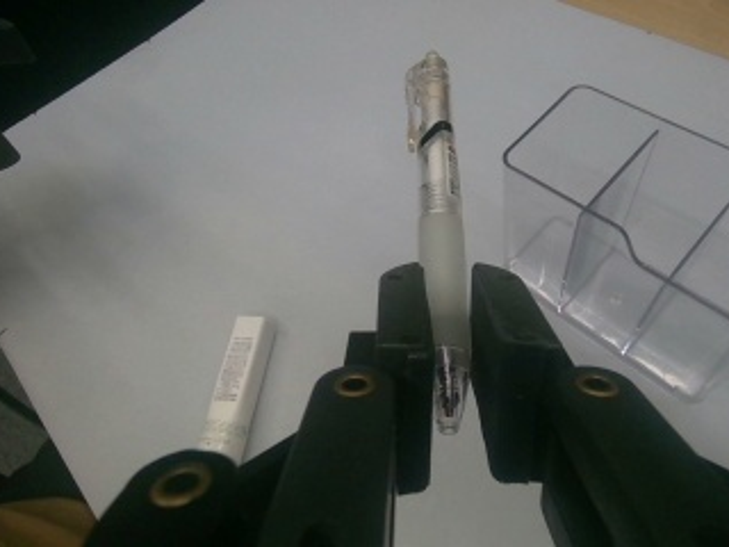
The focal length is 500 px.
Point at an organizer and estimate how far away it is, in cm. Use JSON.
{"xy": [609, 256], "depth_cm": 20.8}
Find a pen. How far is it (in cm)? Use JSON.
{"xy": [449, 276], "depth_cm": 10.2}
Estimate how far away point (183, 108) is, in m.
0.439
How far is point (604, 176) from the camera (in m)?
0.258
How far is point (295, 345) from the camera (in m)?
0.304
